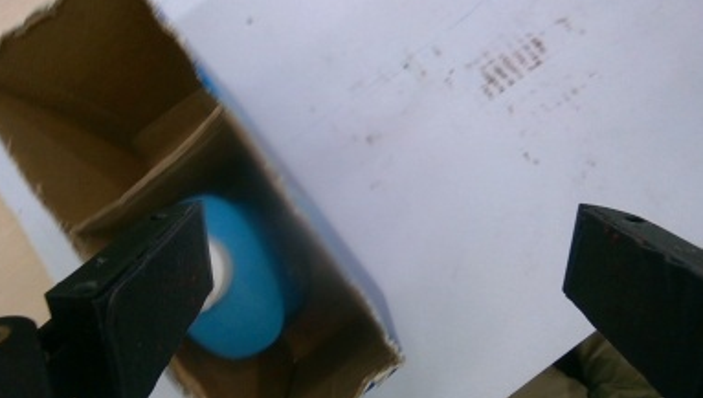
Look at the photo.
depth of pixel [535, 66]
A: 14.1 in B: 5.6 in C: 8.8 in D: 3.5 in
A
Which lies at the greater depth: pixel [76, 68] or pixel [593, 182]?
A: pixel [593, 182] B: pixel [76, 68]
A
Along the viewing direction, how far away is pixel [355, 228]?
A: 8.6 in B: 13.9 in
B
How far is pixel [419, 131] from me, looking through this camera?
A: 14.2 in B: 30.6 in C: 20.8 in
A
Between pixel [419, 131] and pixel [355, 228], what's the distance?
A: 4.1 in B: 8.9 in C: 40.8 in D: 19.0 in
A
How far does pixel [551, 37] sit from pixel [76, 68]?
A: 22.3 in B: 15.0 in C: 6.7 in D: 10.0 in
B
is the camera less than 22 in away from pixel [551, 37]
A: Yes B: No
A
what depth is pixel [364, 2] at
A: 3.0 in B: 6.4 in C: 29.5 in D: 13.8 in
D
